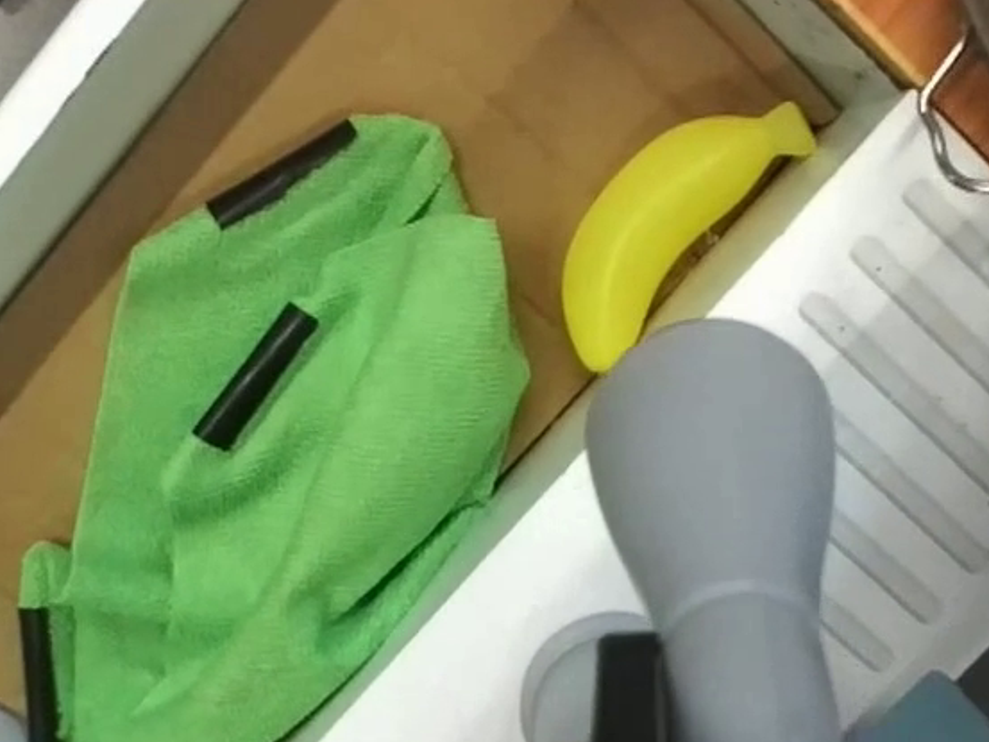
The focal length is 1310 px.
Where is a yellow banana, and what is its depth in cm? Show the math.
Pixel: (687, 179)
Edge pixels: (565, 323), (755, 118)
Apparent size = sqrt((755 - 565)^2 + (323 - 118)^2) = 280 px
True size ≈ 8.4 cm
Distance from the camera = focal length * true size / apparent size = 1310 * 8.4 / 280 = 39.3 cm
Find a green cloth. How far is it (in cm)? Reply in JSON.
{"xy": [258, 549], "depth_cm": 41.2}
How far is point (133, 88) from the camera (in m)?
0.36
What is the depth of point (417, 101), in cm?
39.8
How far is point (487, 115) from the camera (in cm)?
40.1
